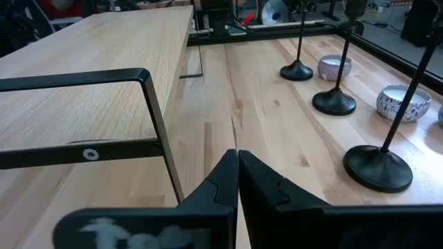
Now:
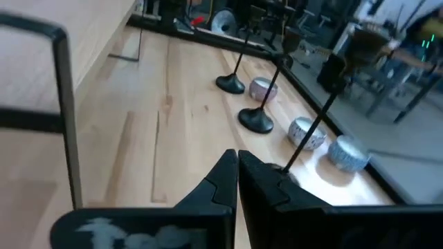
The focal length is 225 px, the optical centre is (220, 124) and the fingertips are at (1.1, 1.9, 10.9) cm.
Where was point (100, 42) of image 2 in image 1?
[170, 70]
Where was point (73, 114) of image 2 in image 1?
[166, 136]
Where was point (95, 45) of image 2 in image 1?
[167, 74]
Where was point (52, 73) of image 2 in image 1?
[144, 106]
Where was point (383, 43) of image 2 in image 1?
out of view
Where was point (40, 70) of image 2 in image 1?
[136, 105]
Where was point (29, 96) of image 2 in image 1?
[133, 129]
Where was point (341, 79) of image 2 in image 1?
[437, 26]
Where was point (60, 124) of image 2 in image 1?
[159, 148]
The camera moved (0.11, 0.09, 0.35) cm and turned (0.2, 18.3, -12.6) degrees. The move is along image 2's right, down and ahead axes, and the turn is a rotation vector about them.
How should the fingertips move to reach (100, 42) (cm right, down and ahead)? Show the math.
In image 1: (170, 70)
Lens distortion: small
With the camera's turn undone = (170, 70) rotated by (-0.2, -18.3, 12.6) degrees = (102, 45)
Shift in y = 45 - 42 = 3 px, too small to triangulate
Depth by eye ≈ 15.8 cm
Right of the camera ≈ -8.6 cm
Down from the camera ≈ -5.8 cm
Offset = (right, down, depth) - fingertips = (-8.6, -5.8, 15.8) - (1.1, 1.9, 10.9) = (-9.7, -7.7, 4.9) cm
Would the fingertips close on that exact spot? no
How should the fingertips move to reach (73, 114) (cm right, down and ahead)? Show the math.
In image 1: (166, 136)
Lens distortion: small
With the camera's turn undone = (166, 136) rotated by (-0.2, -18.3, 12.6) degrees = (79, 116)
Shift in x = 79 - 73 = 6 px, too small to triangulate
Depth by eye ≈ 9.2 cm
Right of the camera = (x - centre x) * depth / focal length = (73 - 220) * 9.2 / 225 = -6.0 cm
Down from the camera = (y - centre y) * depth / focal length = (114 - 124) * 9.2 / 225 = -0.4 cm
Offset = (right, down, depth) - fingertips = (-6.0, -0.4, 9.2) - (1.1, 1.9, 10.9) = (-7.1, -2.3, -1.7) cm
Would the fingertips close on that exact spot? no
